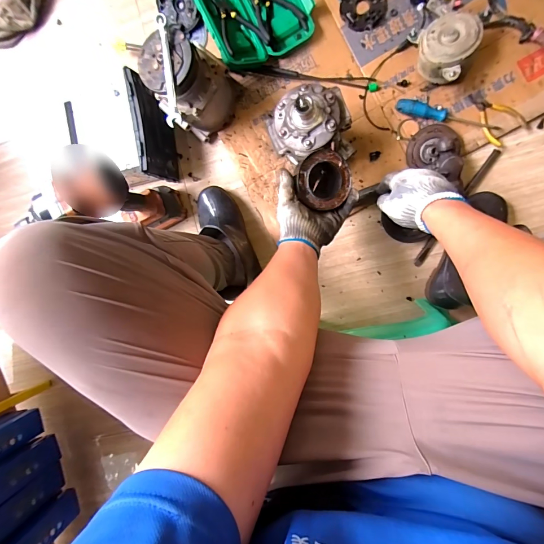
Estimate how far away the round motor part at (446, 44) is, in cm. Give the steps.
Edges: (451, 11), (451, 82)
Real size across the line of sight ~ 13.6 cm
Size in pixels = 82 - 11 = 71 px
Focal length ~ 320 px
Depth = focal length * real size / size in pixels = 320 * 13.6 / 71 = 61.3 cm
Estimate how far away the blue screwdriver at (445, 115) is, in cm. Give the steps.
Edges: (395, 107), (501, 128)
Real size across the line of sight ~ 21.9 cm
Size in pixels = sqrt((501 - 395)**2 + (128 - 107)**2) = 108 px
Depth = focal length * real size / size in pixels = 320 * 21.9 / 108 = 64.9 cm
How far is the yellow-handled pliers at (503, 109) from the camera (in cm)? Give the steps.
Edges: (469, 95), (502, 145)
Real size across the line of sight ~ 12.0 cm
Size in pixels = sqrt((502 - 469)**2 + (145 - 95)**2) = 60 px
Depth = focal length * real size / size in pixels = 320 * 12.0 / 60 = 64.0 cm
